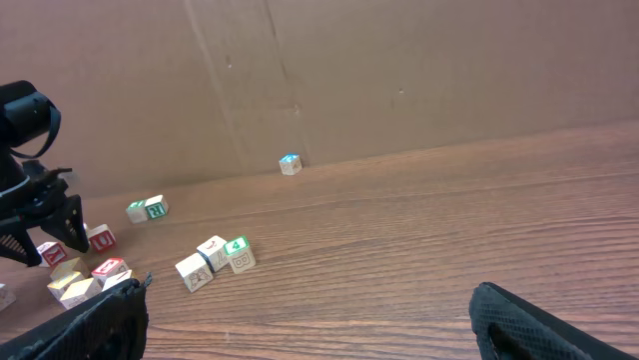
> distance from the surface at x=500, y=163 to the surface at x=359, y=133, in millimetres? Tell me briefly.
The surface at x=359, y=133 lies at a distance from the surface at x=500, y=163 of about 239 millimeters.
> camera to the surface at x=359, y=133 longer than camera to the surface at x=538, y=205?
yep
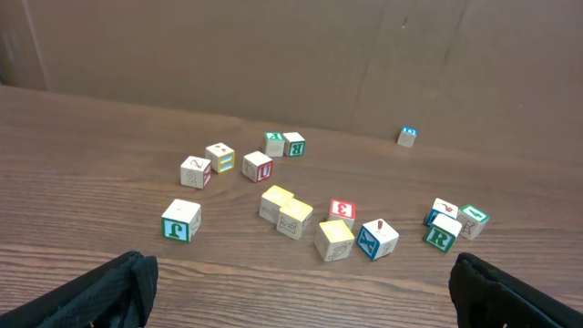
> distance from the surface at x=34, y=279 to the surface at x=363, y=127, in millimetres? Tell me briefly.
The surface at x=363, y=127 lies at a distance from the surface at x=34, y=279 of about 565 millimeters.
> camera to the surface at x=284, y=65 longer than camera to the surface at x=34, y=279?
yep
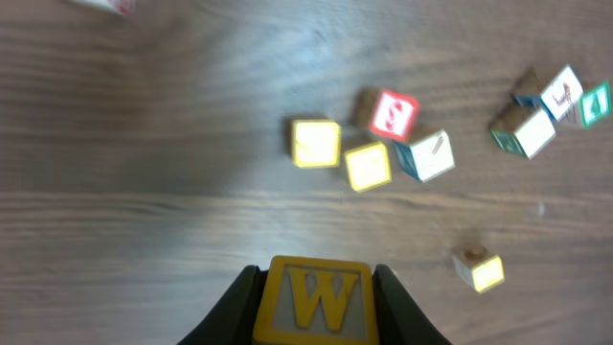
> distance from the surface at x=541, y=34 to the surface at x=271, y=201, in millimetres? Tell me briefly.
The surface at x=271, y=201 lies at a distance from the surface at x=541, y=34 of about 264 millimeters.
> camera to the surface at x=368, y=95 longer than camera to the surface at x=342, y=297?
yep
